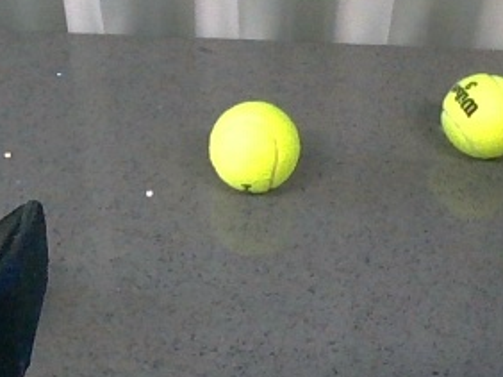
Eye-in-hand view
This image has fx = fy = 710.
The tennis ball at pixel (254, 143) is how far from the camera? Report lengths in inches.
20.0 in
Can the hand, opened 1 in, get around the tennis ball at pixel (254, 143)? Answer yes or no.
no
